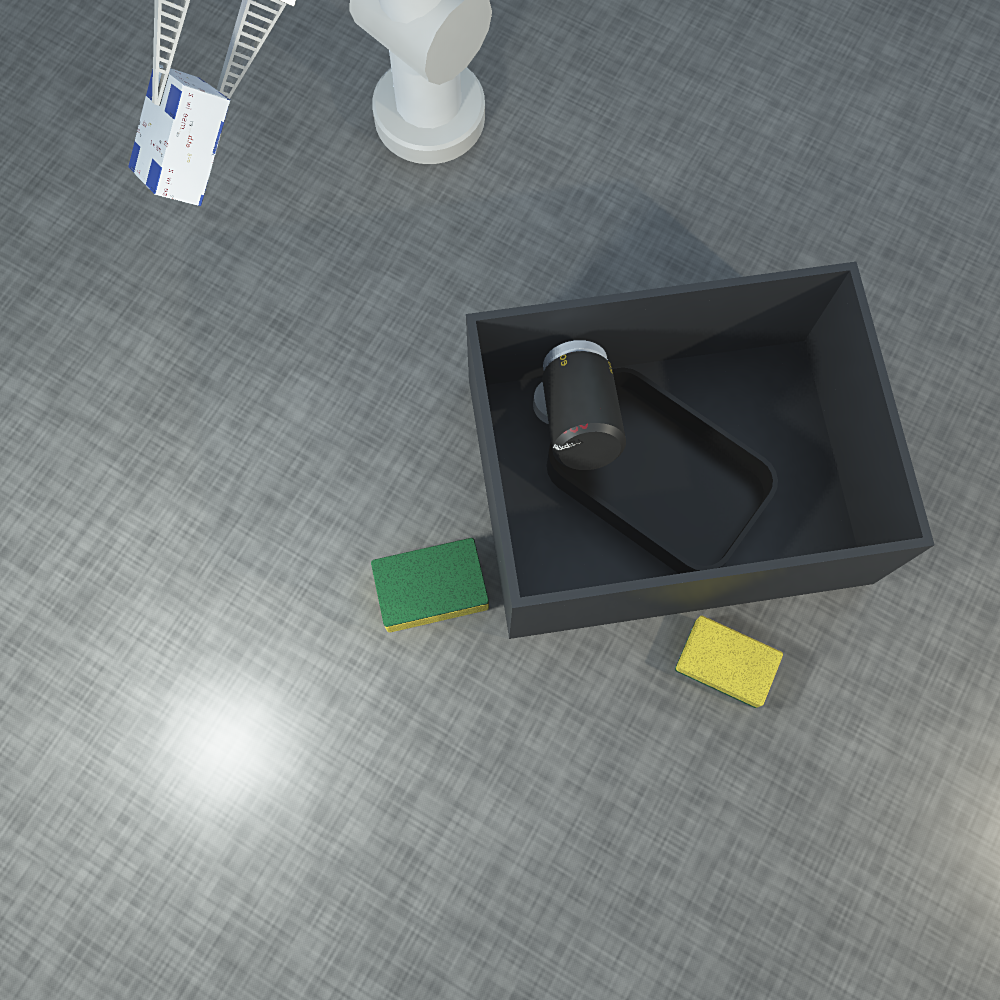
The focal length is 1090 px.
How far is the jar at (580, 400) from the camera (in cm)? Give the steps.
Real size ≈ 13.5 cm
Opposite edges: (569, 341), (593, 468)
Size in the image = sqrt((593 - 569)^2 + (468 - 341)^2) = 129 px
Depth = focal length * real size / size in the image = 1090 * 13.5 / 129 = 114.1 cm
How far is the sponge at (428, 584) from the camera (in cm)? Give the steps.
Real size ≈ 11.0 cm
Opposite edges: (378, 596), (481, 573)
Size in the image = sqrt((481 - 378)^2 + (596 - 573)^2) = 106 px
Depth = focal length * real size / size in the image = 1090 * 11.0 / 106 = 113.1 cm
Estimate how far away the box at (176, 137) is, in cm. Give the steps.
Real size ≈ 11.0 cm
Opposite edges: (162, 195), (193, 76)
Size in the image = sqrt((193 - 162)^2 + (195 - 76)^2) = 123 px
Depth = focal length * real size / size in the image = 1090 * 11.0 / 123 = 97.5 cm
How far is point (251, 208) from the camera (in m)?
1.31
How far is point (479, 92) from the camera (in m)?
1.32
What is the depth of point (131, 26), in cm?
138.2
